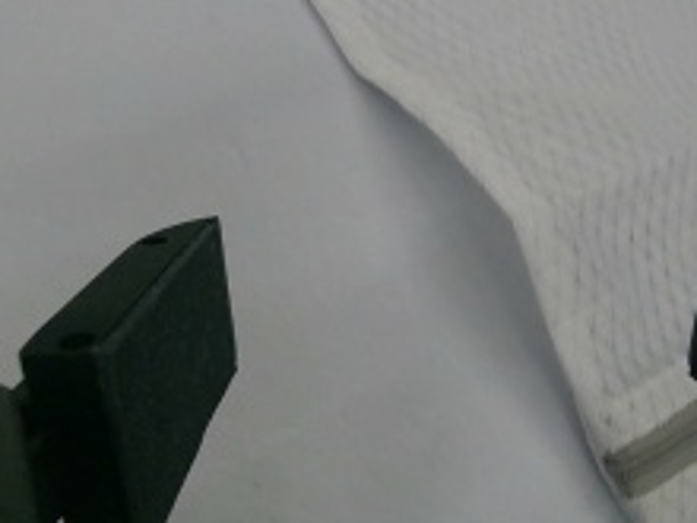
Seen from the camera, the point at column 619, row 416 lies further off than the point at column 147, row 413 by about 0.088 m.
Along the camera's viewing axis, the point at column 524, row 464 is 0.164 m out.
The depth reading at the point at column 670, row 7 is 0.250 m.
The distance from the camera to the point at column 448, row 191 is 0.198 m.
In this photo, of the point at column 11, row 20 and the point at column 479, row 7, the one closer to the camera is the point at column 11, row 20.
